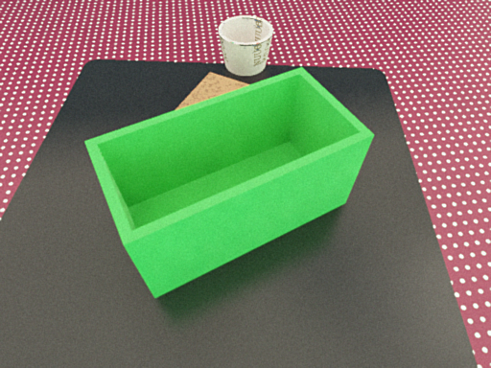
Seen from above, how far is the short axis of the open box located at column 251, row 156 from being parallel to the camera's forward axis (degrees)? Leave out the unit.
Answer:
29
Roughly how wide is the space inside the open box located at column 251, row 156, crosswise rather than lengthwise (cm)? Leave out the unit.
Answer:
8
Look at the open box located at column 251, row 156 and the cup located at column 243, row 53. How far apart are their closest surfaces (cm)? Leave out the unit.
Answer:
11
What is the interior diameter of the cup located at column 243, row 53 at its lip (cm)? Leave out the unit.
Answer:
6
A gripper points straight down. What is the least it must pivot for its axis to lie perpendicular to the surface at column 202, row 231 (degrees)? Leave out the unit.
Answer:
90
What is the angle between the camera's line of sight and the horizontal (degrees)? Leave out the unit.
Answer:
53
